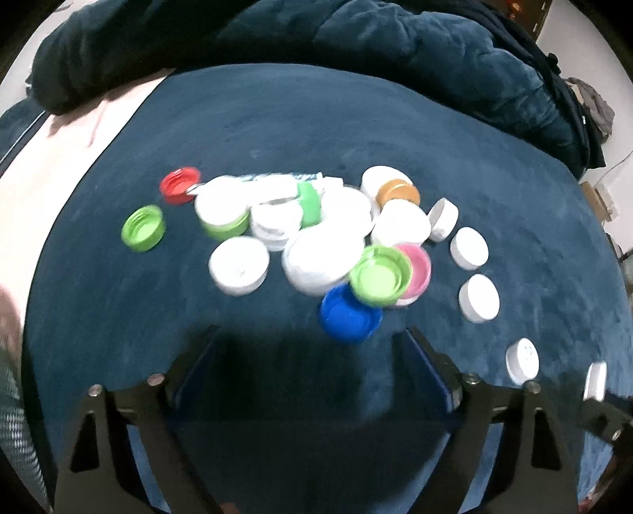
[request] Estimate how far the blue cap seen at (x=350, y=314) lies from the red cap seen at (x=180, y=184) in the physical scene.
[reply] ~142 mm
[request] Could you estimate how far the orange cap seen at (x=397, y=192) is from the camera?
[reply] ~146 mm
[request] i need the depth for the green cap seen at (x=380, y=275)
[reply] ~119 mm
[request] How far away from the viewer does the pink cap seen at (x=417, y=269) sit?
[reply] ~123 mm
